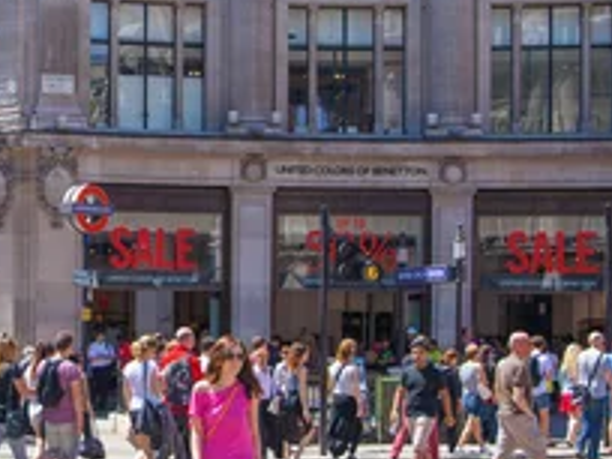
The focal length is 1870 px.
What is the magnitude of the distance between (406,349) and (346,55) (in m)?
6.28

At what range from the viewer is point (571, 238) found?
130 feet

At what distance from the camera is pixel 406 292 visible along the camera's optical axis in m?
40.1

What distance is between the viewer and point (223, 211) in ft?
128

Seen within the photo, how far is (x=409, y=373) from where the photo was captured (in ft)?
74.9

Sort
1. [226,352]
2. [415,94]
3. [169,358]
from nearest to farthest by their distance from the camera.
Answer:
[226,352]
[169,358]
[415,94]

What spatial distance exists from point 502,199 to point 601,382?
13.4 metres

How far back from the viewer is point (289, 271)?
129 feet

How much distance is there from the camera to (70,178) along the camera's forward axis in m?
37.9

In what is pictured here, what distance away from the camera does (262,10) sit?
3907 centimetres

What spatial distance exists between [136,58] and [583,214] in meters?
9.81

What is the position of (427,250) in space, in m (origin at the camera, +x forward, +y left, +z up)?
(39.39, -2.50, -0.43)

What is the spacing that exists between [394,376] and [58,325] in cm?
943

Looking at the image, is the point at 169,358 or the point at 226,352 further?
the point at 169,358

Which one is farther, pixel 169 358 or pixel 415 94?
pixel 415 94

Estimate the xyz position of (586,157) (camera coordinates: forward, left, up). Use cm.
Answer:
(3930, -572, 149)

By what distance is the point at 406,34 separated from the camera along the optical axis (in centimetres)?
3976

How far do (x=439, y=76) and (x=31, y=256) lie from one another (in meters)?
9.24

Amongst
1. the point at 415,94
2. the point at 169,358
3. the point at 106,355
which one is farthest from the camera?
the point at 415,94

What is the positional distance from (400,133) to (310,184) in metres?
2.17

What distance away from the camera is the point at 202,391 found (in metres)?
12.9

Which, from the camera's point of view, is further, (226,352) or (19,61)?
(19,61)

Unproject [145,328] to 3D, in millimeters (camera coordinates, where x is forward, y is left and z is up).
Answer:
(39436, 3379, -2097)
